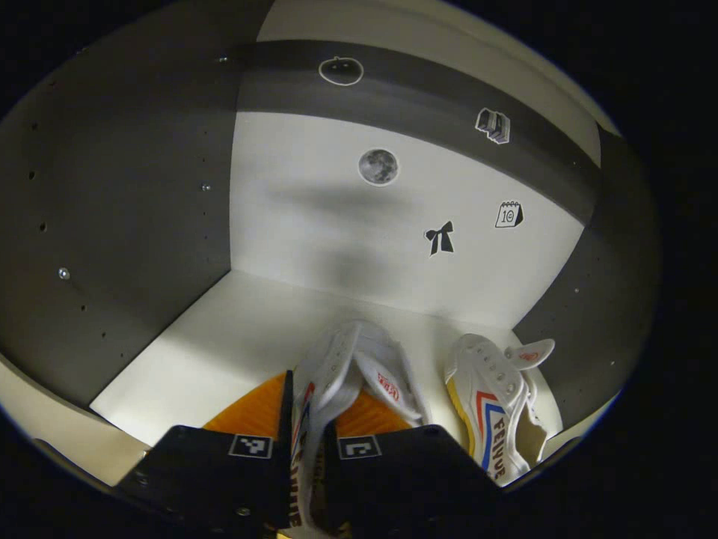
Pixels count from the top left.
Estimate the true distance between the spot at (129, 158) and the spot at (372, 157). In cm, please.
Close to 20.2 centimeters.

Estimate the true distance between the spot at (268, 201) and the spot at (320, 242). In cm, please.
Close to 7.7 centimeters.

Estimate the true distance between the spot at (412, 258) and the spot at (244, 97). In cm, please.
Close to 27.1 centimeters.

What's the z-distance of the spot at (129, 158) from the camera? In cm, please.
About 7.8 centimeters from the camera.

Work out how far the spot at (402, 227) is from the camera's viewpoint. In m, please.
Its depth is about 0.255 meters.

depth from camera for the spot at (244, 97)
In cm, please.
I'd estimate 15.2 centimeters.

